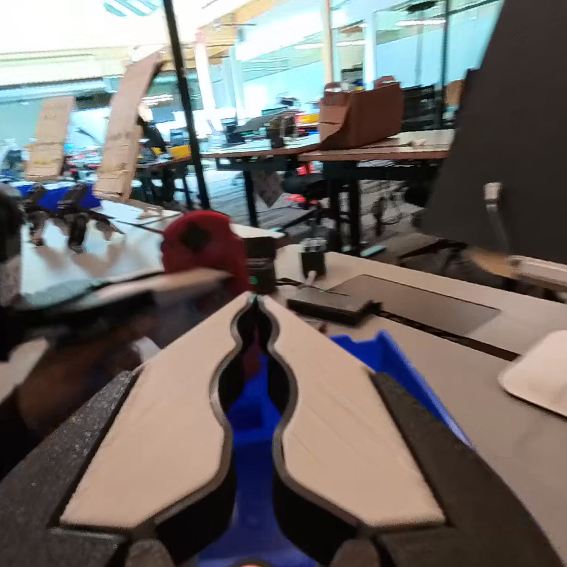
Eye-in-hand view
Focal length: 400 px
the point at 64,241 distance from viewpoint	1287 millimeters
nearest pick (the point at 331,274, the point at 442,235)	The point at 442,235
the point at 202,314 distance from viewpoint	322 millimeters
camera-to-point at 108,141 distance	1442 millimeters
